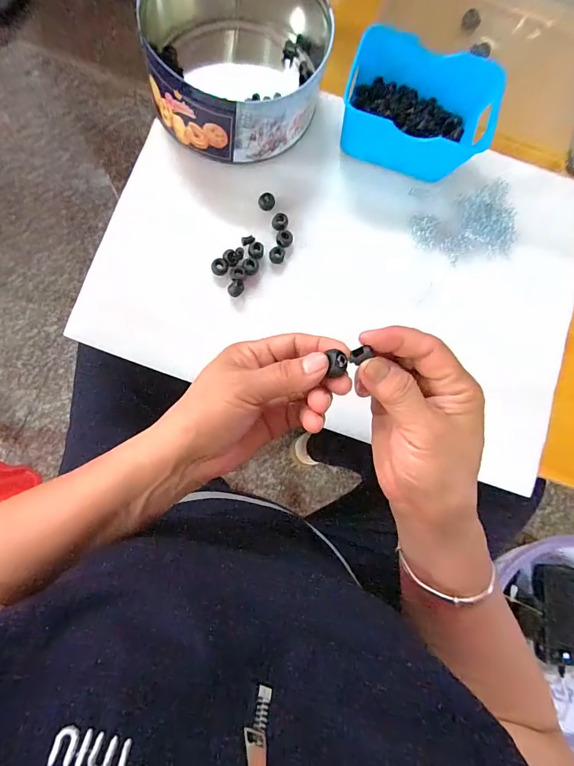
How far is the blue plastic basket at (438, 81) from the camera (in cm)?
39.6
